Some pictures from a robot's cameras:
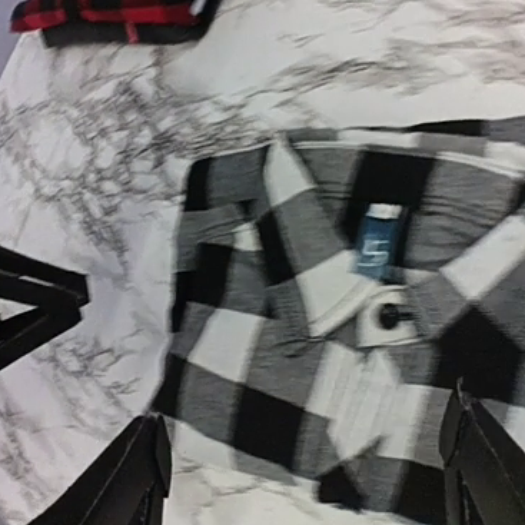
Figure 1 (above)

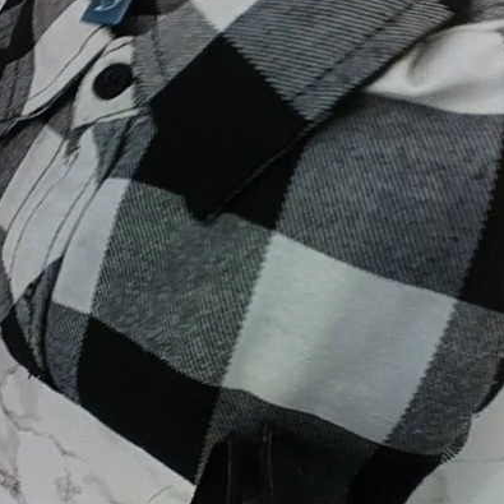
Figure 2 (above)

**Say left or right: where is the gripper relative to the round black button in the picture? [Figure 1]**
left

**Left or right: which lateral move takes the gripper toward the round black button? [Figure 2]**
left

